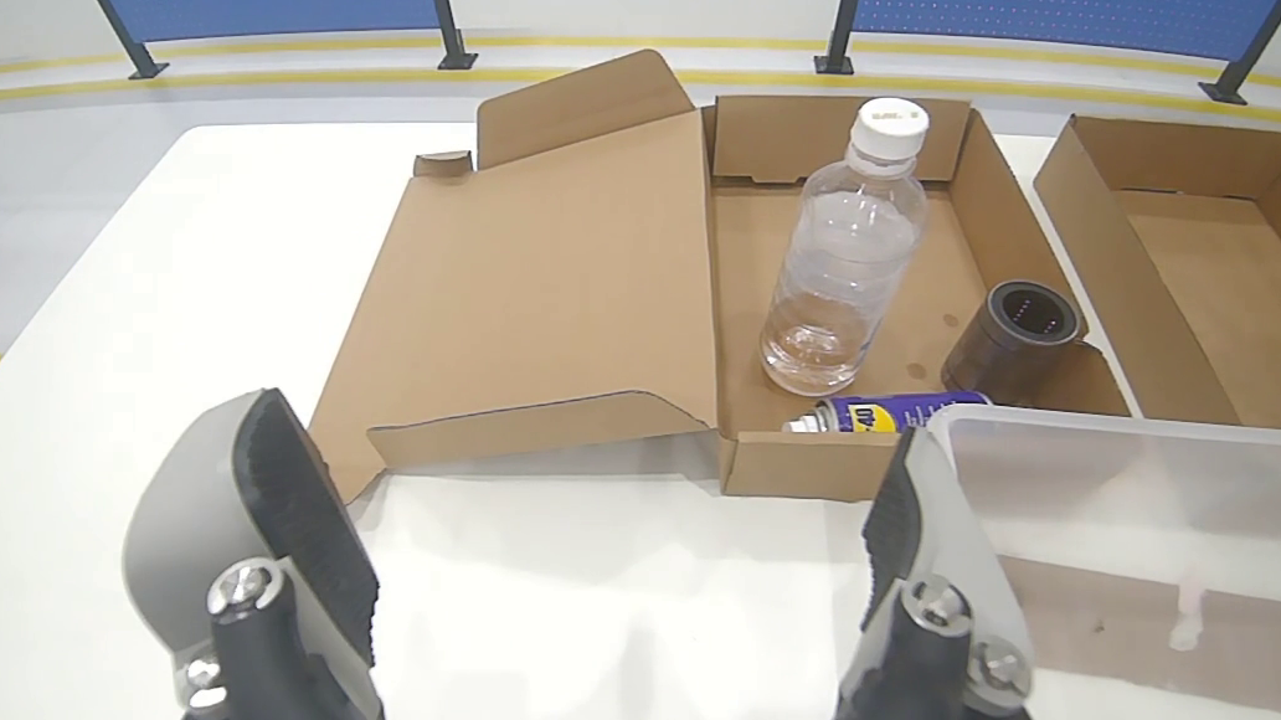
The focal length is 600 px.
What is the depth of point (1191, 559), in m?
0.315
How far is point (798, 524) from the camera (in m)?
0.345
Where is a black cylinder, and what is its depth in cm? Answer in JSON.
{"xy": [1025, 324], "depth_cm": 35.1}
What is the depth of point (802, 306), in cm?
33.0
